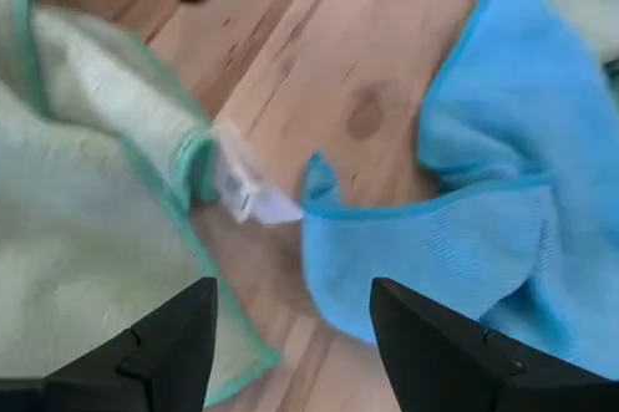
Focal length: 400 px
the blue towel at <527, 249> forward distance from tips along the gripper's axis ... 65 mm
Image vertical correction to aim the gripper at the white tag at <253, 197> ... up
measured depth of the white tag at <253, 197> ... 163 mm
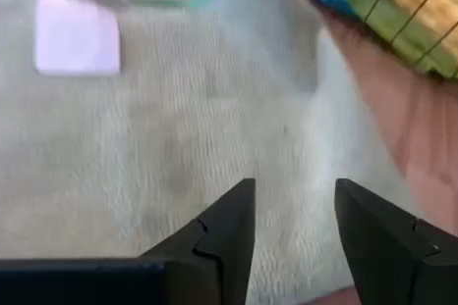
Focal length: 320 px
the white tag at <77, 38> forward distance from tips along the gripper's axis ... 88 mm
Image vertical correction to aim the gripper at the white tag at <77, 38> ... up
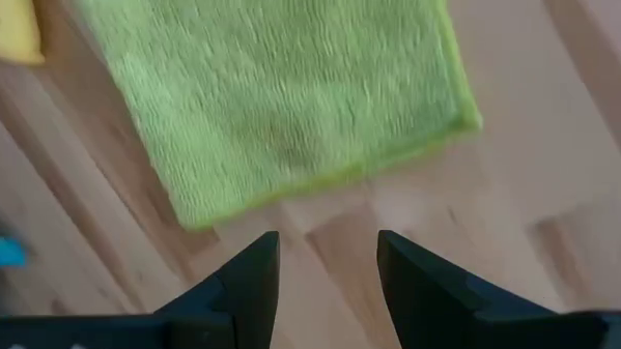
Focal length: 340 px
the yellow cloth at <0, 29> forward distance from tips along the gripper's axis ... 94 mm
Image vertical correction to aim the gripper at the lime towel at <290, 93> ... up
